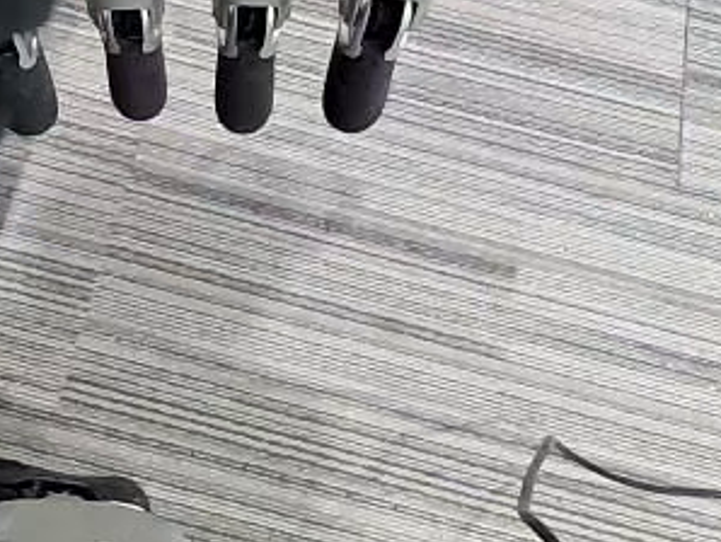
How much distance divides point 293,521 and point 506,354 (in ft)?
0.676

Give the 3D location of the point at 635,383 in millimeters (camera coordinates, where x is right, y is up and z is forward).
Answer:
(202, -84, 648)

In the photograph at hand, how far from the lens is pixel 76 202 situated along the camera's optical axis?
22.27 inches

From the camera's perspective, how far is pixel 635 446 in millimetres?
635

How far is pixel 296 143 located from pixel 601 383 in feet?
0.972

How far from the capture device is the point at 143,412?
1.769 feet

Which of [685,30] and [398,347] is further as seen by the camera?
[685,30]

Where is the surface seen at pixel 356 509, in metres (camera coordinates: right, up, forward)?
(-0.005, -0.169, 0.562)

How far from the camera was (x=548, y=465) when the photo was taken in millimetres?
611

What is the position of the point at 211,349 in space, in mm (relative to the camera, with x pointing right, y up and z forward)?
(-110, -59, 563)

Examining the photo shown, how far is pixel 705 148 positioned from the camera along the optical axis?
0.724 m

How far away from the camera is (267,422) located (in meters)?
0.560

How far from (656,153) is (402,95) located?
21.8cm

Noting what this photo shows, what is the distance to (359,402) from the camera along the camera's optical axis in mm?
581

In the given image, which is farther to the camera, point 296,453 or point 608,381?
point 608,381

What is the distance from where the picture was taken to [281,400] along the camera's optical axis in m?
0.567

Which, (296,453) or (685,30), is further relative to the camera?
(685,30)

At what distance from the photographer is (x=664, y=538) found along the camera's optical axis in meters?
0.623

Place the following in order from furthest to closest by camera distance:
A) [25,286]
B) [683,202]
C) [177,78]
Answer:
[683,202], [177,78], [25,286]

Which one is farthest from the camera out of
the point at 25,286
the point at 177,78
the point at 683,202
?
the point at 683,202

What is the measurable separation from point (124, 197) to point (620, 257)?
0.399 m

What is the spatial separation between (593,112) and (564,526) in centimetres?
33.7

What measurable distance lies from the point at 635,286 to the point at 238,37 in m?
0.546
